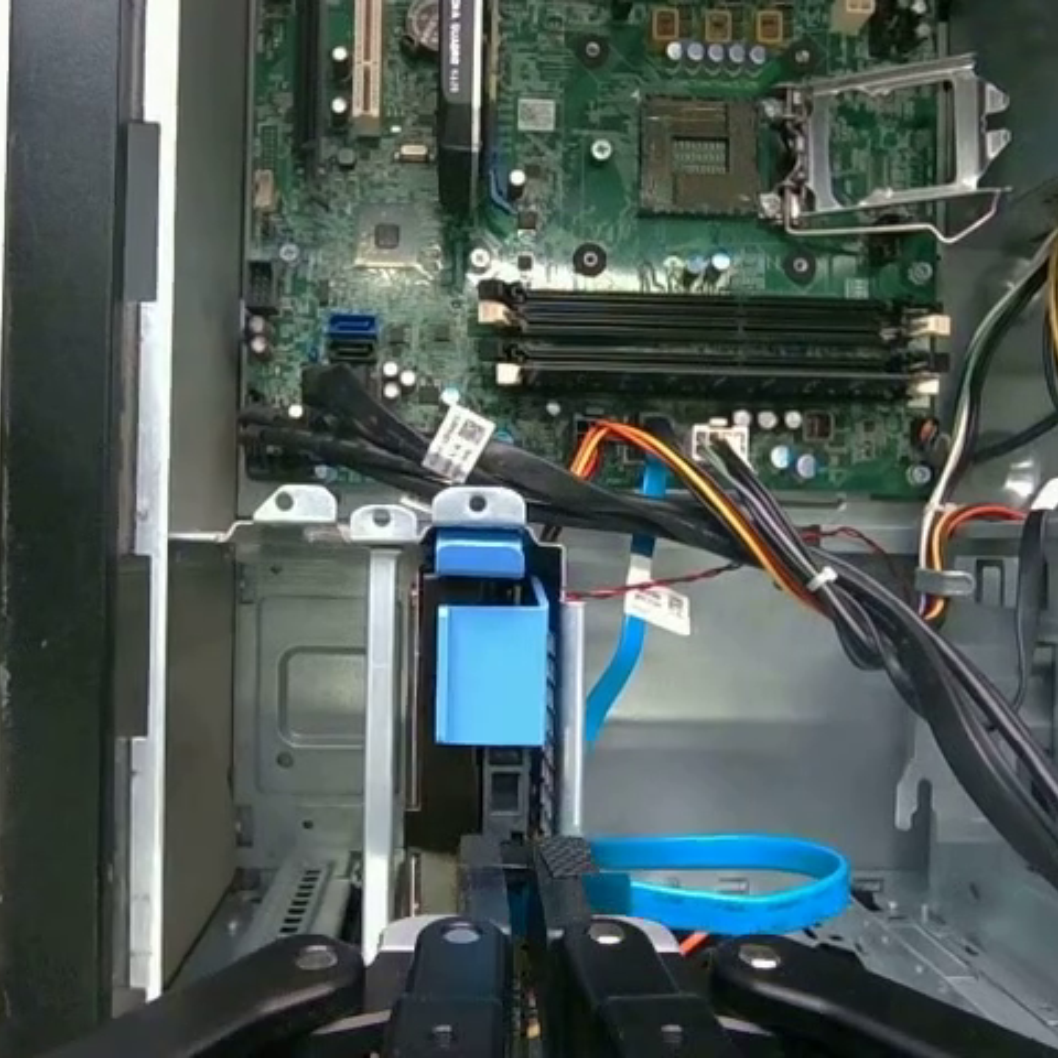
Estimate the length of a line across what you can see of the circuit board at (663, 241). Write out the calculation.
Actual size ≈ 24.1 cm
Endpoints: (250, 227), (935, 251)
Apparent size = √((935 − 250)² + (251 − 227)²) = 685 px
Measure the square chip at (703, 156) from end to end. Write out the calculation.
Actual size ≈ 4.1 cm
Endpoints: (643, 155), (760, 158)
Apparent size = √((760 − 643)² + (158 − 155)²) = 117 px
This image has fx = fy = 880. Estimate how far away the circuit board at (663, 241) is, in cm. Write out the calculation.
Depth = focal length × actual size ÷ apparent size = 880 × 24.1 ÷ 685 = 31.0 cm
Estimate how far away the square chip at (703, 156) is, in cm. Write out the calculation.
Depth = focal length × actual size ÷ apparent size = 880 × 4.1 ÷ 117 = 30.8 cm
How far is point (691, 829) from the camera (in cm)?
32.4
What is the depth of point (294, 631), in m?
0.32
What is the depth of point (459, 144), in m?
0.24
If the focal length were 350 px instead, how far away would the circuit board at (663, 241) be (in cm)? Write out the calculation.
Depth = focal length × actual size ÷ apparent size = 350 × 24.1 ÷ 685 = 12.3 cm
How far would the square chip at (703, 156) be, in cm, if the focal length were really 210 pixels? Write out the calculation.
Depth = focal length × actual size ÷ apparent size = 210 × 4.1 ÷ 117 = 7.4 cm
